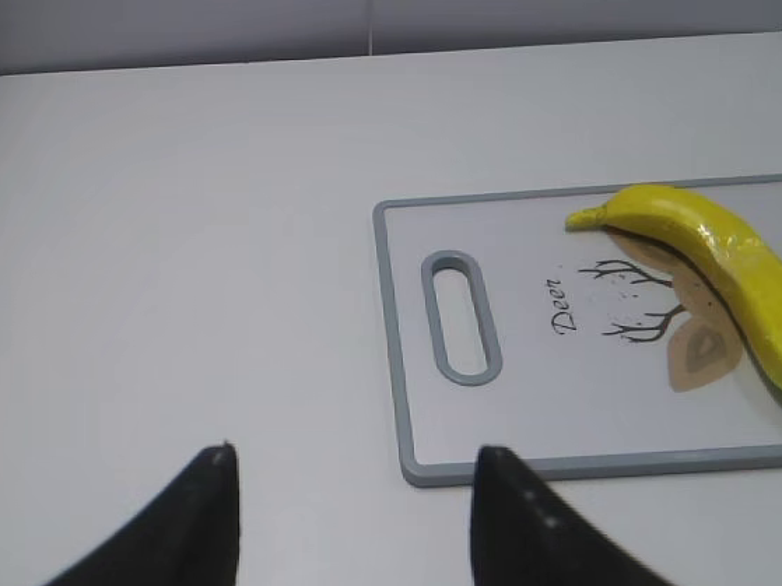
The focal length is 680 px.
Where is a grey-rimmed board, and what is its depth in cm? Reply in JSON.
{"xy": [507, 252], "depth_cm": 48.0}
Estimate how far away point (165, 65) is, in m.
0.68
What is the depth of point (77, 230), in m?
0.53
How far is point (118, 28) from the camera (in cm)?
65.3
